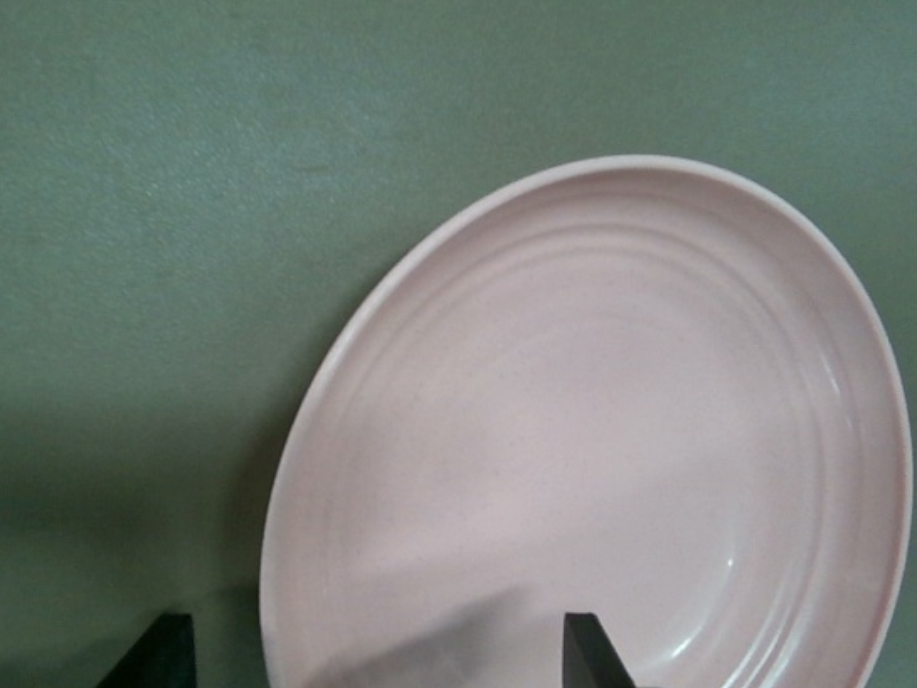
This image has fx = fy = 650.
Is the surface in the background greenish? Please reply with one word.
Yes
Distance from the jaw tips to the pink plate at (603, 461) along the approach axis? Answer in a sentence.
It's 0.025 m.
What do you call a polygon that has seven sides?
A heptagon
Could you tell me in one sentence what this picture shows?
A shallow, round, pale pink dish with a raised rim rests on a plain green surface, with the dark tips of a gripper poking in at the bottom edge.
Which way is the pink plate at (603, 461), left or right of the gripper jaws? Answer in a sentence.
For the pink plate at (603, 461), it's right.
